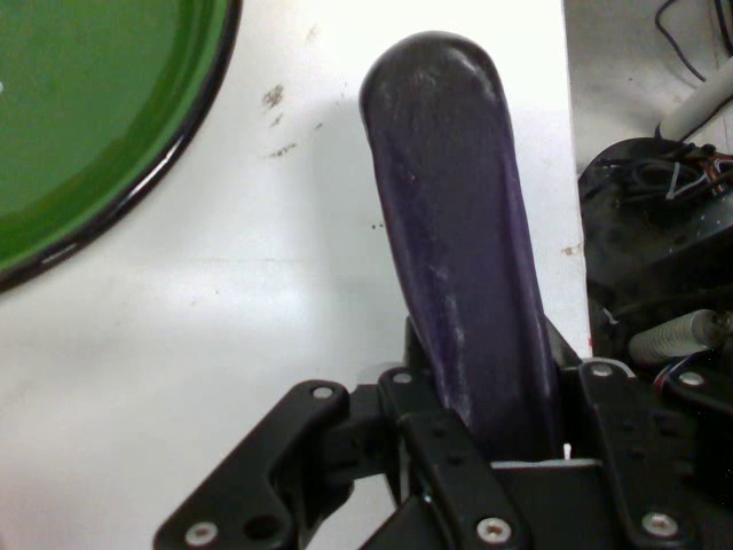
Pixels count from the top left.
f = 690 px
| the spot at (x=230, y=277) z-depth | 233 mm |
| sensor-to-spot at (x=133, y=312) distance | 228 mm |
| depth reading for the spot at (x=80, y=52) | 237 mm |
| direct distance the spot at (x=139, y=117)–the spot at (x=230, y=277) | 61 mm |
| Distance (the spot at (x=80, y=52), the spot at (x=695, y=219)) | 599 mm |
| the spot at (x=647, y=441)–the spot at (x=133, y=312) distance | 167 mm |
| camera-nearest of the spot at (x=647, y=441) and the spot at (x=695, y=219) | the spot at (x=647, y=441) |
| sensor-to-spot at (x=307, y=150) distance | 243 mm |
